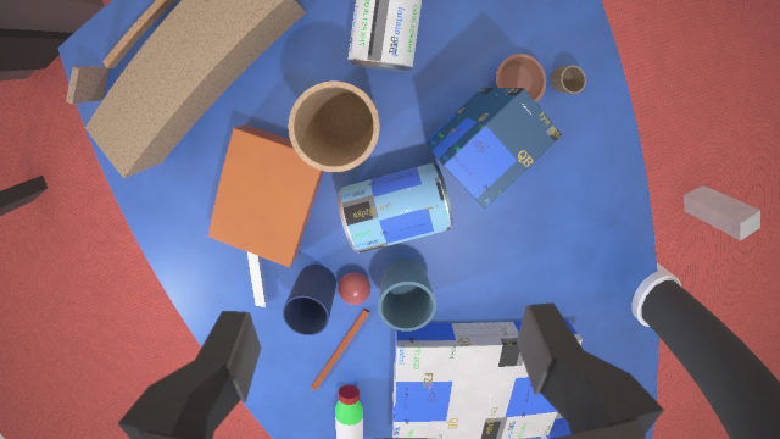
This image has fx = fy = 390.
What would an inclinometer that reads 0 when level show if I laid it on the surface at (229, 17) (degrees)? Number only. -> 0
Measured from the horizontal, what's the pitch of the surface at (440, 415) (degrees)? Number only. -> 0
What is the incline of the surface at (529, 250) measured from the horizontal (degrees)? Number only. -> 0
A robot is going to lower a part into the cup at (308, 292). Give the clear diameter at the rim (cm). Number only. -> 5
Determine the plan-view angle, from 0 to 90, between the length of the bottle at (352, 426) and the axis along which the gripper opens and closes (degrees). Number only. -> 86
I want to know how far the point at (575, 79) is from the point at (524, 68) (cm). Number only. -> 6
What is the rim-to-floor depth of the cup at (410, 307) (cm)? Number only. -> 7
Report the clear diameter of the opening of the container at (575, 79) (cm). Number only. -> 3
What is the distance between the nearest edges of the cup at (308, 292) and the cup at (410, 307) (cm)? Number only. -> 5
